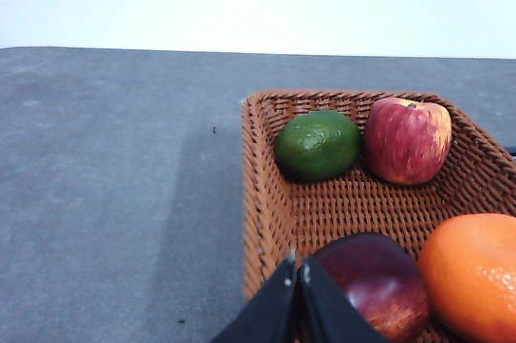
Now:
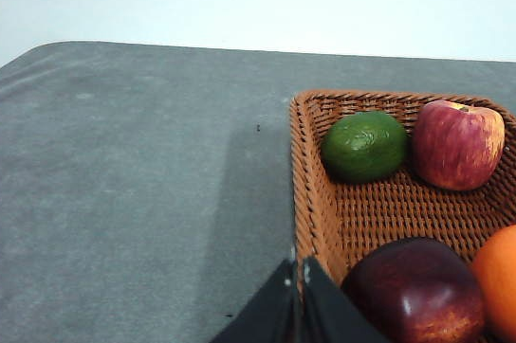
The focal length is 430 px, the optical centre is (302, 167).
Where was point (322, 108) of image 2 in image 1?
[275, 108]
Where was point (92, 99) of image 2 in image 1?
[39, 106]
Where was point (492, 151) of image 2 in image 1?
[440, 145]
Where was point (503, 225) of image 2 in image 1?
[452, 216]
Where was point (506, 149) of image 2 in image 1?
[454, 142]
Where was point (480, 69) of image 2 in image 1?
[434, 66]
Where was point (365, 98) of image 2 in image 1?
[318, 96]
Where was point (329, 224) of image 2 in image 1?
[281, 223]
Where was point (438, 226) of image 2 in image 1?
[391, 221]
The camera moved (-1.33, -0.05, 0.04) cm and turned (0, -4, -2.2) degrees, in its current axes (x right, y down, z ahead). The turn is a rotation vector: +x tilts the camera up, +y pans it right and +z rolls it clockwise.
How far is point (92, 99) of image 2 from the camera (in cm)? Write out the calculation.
Match in image 1: (39, 106)
Lens distortion: small
Corrected for the turn = (39, 106) rotated by (0, 4, 2.2) degrees = (81, 99)
Parallax in x = 81 - 92 = -11 px
Pixels from centre = 81 - 302 = -221 px
Depth = (focal length · move right - pixels from centre · move ahead) / parallax = (430 · (-1.33) - (-221) · 0.04) / (-11) = (-571.9 - (-8.84)) / (-11) = -563.06 / (-11) = 51.2 cm
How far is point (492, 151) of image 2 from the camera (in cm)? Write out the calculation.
Match in image 1: (440, 145)
Lens distortion: small
Corrected for the turn = (440, 145) rotated by (0, 4, 2.2) degrees = (475, 150)
Parallax in x = 475 - 492 = -17 px
Pixels from centre = 475 - 302 = 173 px
Depth = (focal length · move right - pixels from centre · move ahead) / parallax = (430 · (-1.33) - 173 · 0.04) / (-17) = (-571.9 - 6.92) / (-17) = -578.82 / (-17) = 34.0 cm
